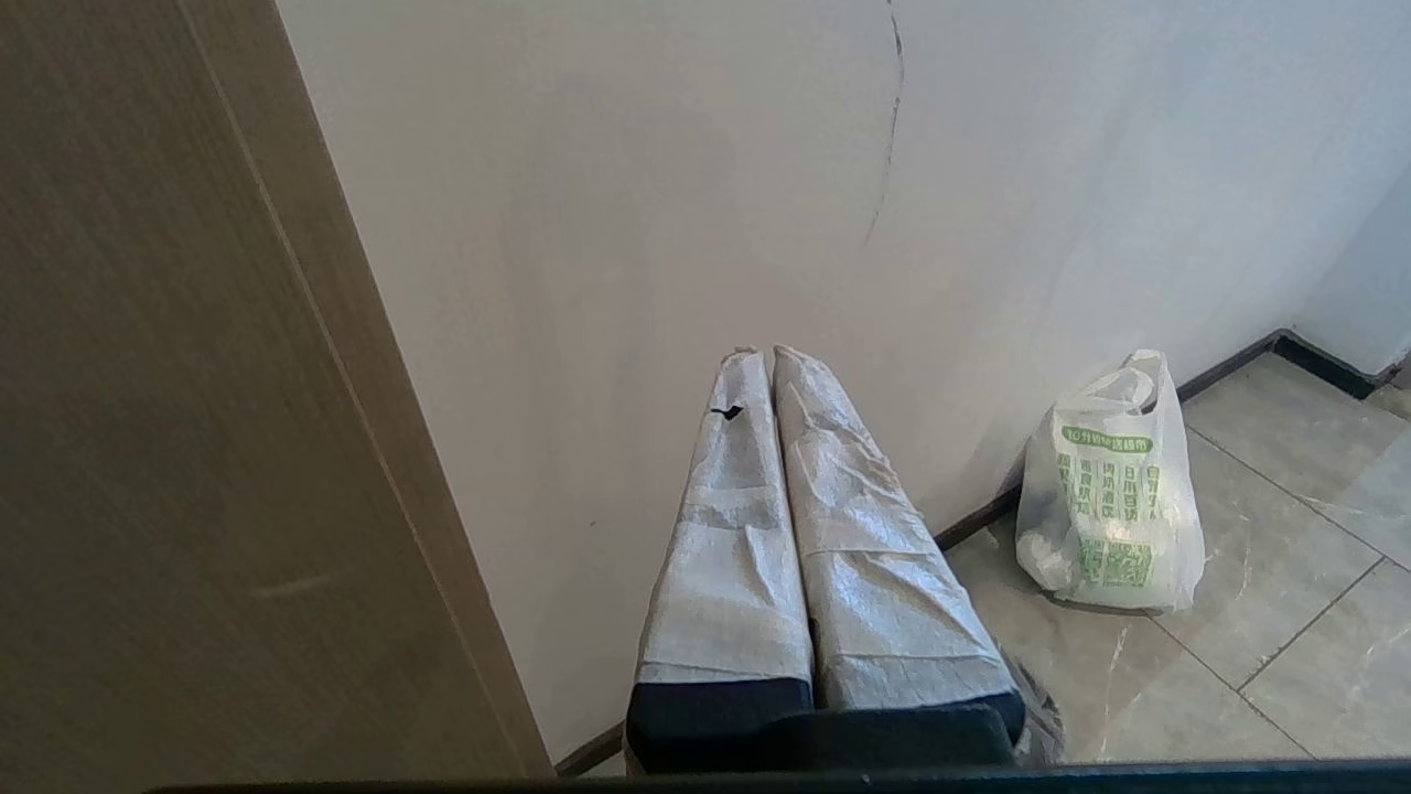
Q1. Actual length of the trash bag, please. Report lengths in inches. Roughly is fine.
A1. I'd guess 13 inches.

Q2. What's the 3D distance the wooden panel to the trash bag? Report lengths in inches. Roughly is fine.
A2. Best guess: 42 inches.

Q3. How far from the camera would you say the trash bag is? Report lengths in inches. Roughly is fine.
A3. Maybe 38 inches.

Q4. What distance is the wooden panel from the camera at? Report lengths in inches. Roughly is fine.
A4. About 7 inches from the camera.

